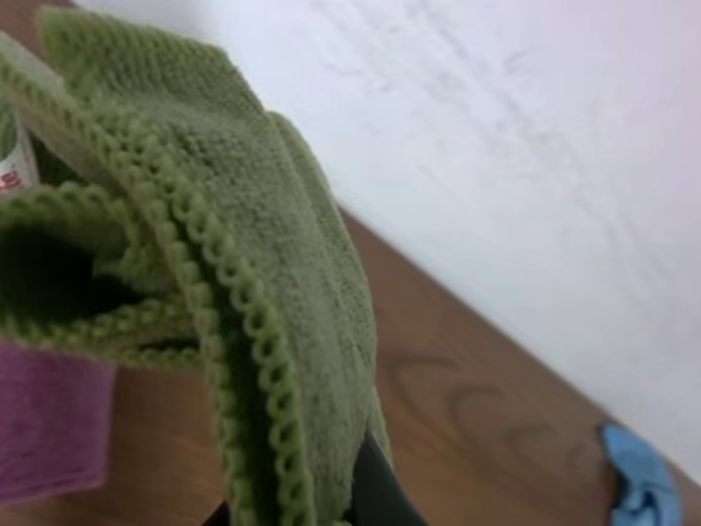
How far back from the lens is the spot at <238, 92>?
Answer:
Approximately 3.3 inches.
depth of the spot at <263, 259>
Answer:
Approximately 2.5 inches.
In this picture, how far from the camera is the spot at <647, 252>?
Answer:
Approximately 17.1 inches.
